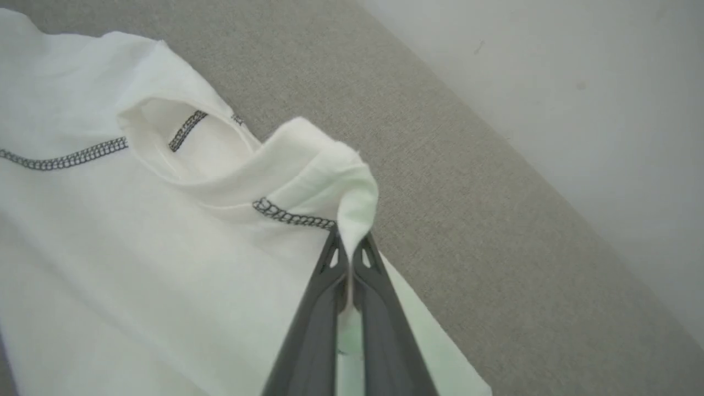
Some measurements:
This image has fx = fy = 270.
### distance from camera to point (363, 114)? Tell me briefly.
Approximately 226 mm.

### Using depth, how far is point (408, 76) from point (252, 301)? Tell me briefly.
Looks like 247 mm.

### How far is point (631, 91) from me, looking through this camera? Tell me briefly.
Looks like 266 mm.

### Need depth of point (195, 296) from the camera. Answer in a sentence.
Point (195, 296) sits about 129 mm away.

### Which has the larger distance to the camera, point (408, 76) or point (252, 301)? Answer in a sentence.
I'd go with point (408, 76).

